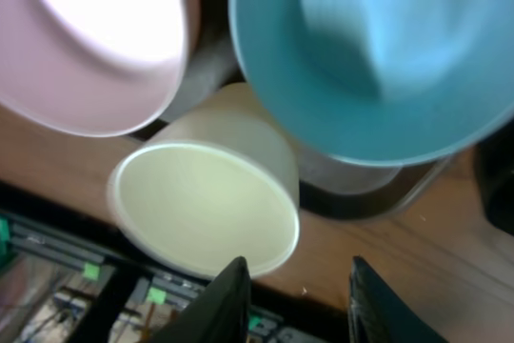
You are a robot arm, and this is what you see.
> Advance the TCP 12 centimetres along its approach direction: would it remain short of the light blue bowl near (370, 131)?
Nope.
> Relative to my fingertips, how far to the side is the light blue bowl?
Right: 3.9 centimetres.
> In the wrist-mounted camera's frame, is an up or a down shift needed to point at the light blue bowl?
Up.
